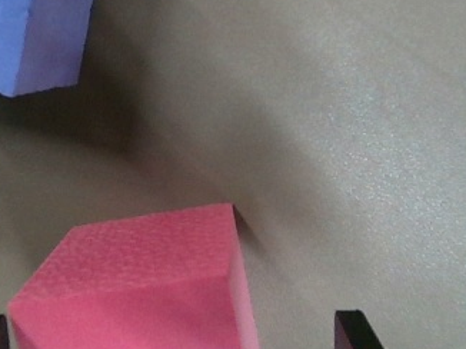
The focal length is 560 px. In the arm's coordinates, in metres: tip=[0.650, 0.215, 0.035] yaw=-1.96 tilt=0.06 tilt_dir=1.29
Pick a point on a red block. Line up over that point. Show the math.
Red block: at (143, 343)
Spot straight below the gripper: (174, 319)
Gap right in the image ~ -0.005 m
Gap up in the image ~ 0.009 m (as if seen from straight overhead; perspective puts the point's pixel below the landing spot)
Image right, in the arm's axes = (cos(yaw), sin(yaw)) = (cos(-1.96), sin(-1.96)) = (-0.379, -0.925)
Image up, in the arm's axes = (-sin(yaw), cos(yaw)) = (0.925, -0.379)
Move = gap right * image right + gap up * image up = -0.005 * (-0.379, -0.925) + 0.009 * (0.925, -0.379) = (0.010, 0.001) m
Goal = tip + move = (0.650, 0.215) + (0.010, 0.001) = (0.660, 0.216) m
Distance to move = sqrt(0.010**2 + 0.001**2) = 0.010 m
Already lined up (within 0.02 m)? 0.010 < 0.02, so yes
